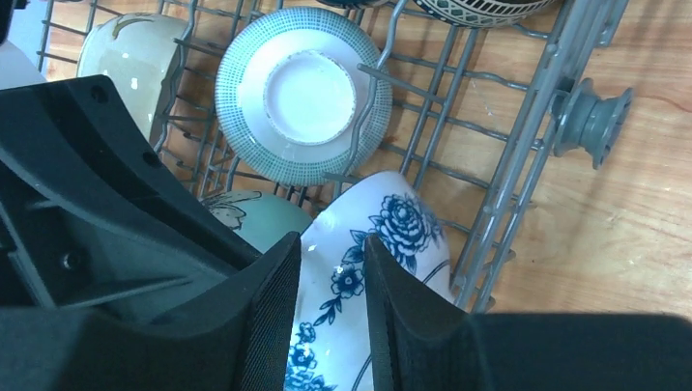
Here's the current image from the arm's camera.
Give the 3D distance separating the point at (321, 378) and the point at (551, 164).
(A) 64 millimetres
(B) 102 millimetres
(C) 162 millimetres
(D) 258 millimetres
(C) 162 millimetres
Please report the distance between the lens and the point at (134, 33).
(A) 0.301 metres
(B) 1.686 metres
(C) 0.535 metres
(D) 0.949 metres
(A) 0.301 metres
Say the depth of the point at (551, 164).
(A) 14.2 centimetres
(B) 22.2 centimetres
(B) 22.2 centimetres
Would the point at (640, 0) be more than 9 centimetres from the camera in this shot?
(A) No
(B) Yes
(B) Yes
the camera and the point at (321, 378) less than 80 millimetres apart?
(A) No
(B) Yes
(A) No
